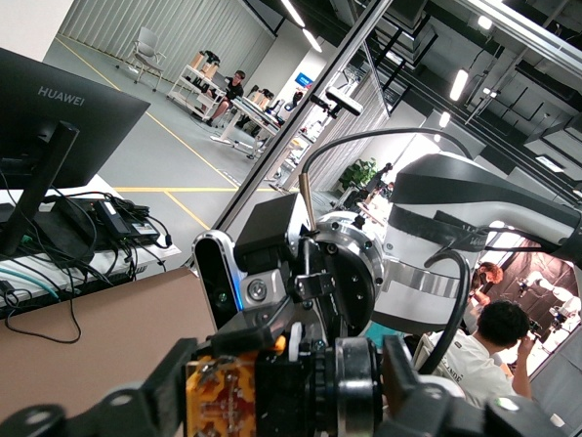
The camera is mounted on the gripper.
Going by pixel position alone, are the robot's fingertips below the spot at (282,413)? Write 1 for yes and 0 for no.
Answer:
0
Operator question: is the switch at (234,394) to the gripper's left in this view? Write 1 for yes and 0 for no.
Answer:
1
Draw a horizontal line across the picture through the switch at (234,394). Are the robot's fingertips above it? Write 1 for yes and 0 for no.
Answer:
1
